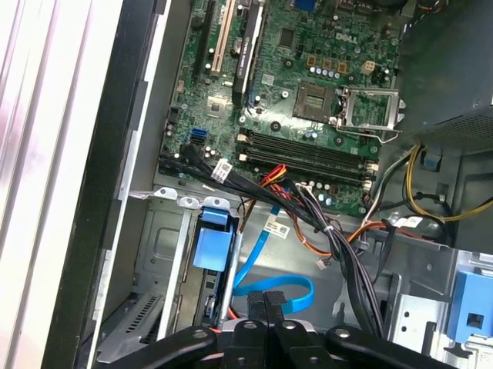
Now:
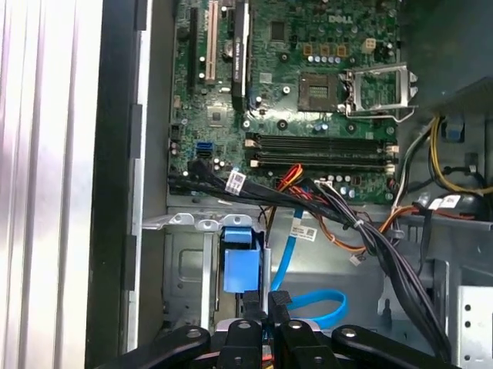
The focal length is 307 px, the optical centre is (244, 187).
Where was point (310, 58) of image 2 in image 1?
[312, 69]
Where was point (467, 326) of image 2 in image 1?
[403, 330]
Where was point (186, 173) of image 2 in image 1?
[177, 155]
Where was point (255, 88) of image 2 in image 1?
[256, 87]
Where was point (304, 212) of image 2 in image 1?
[281, 211]
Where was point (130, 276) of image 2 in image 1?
[110, 237]
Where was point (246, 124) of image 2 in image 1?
[241, 120]
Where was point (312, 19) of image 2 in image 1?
[320, 33]
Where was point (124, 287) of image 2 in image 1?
[102, 245]
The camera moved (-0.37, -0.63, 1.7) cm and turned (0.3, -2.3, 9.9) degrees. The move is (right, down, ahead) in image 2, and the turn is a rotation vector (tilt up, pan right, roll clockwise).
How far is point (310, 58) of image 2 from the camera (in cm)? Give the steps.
Match in image 1: (312, 69)
Lens distortion: small
Corrected for the turn = (312, 69) rotated by (-0.3, 2.3, -9.9) degrees = (303, 59)
Shift in x = 303 - 310 = -7 px, too small to triangulate
Depth ≈ 32.8 cm
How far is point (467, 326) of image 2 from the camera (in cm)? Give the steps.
Match in image 1: (403, 330)
Lens distortion: small
Corrected for the turn = (403, 330) rotated by (-0.3, 2.3, -9.9) degrees = (442, 304)
Shift in x = 442 - 467 = -25 px
Pixels from centre = 442 - 244 = 198 px
Depth = (focal length · move right - pixels from centre · move ahead) / shift = (307 · (-0.37) - 198 · 1.7) / (-25) = (-113.59 - 336.6) / (-25) = -450.19 / (-25) = 18.0 cm
